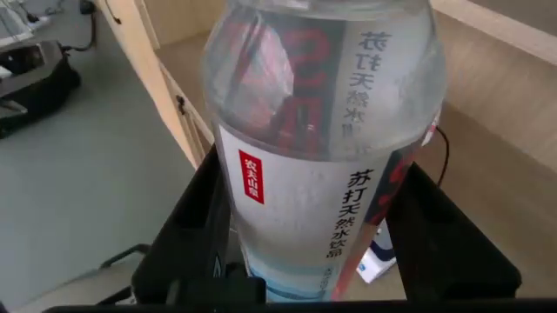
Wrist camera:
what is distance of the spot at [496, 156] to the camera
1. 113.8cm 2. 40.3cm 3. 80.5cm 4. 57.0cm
4. 57.0cm
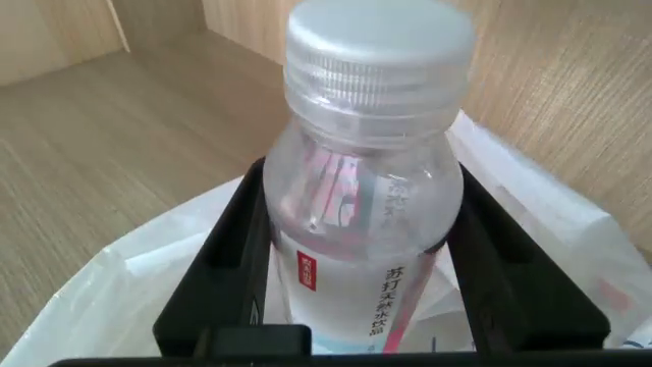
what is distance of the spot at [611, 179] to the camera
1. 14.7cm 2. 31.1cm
2. 31.1cm
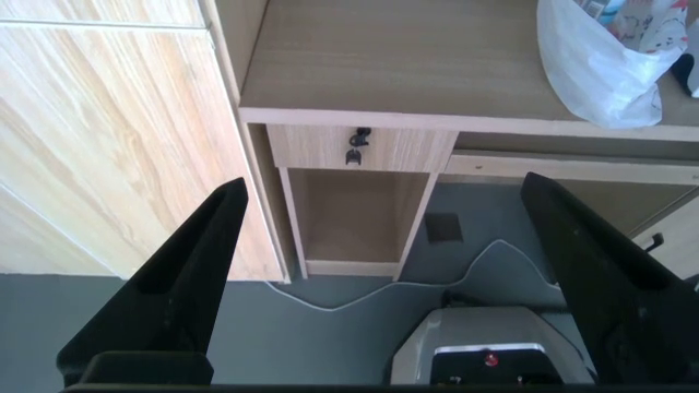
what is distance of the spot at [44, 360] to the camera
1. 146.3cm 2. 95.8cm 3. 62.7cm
2. 95.8cm
